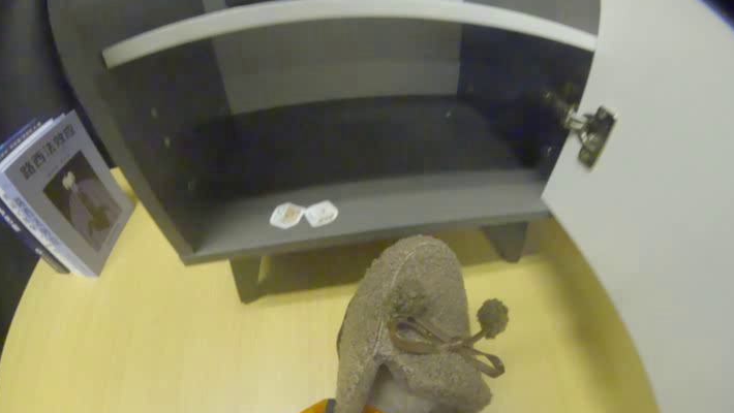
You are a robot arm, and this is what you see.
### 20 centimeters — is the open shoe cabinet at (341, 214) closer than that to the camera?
No.

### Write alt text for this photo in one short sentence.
A fuzzy brown shoe with a bow and pom-poms is held in front of an open grey cabinet.

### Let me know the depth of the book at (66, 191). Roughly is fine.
33 centimeters or so.

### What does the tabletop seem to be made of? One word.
Wood

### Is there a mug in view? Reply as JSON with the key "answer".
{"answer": "no"}

